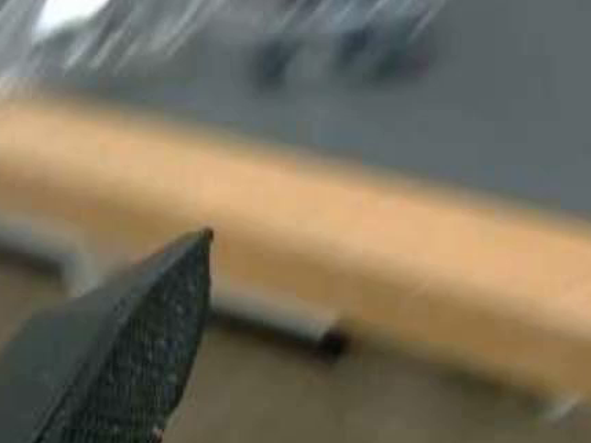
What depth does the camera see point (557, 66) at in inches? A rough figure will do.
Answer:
11 in.
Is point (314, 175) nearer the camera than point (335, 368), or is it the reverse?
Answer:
Point (314, 175).
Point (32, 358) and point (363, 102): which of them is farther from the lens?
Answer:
Point (363, 102).
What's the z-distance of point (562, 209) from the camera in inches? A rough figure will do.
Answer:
8 in.
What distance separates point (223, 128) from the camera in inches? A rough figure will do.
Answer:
11 in.
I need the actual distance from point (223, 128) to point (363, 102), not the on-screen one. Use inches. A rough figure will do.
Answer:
2 in.
